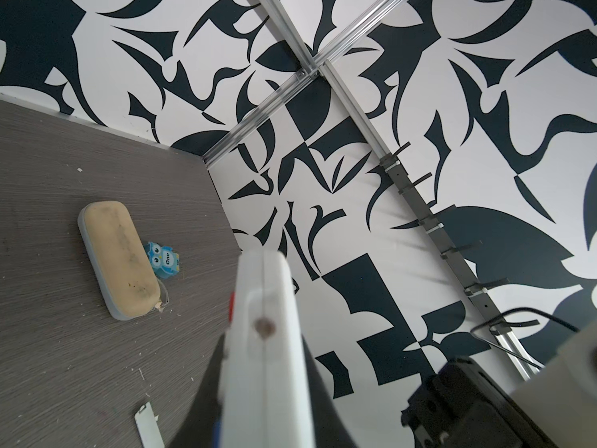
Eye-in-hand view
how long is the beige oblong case 17.8 centimetres, roughly.
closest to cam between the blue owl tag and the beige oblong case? The beige oblong case is the nearer one.
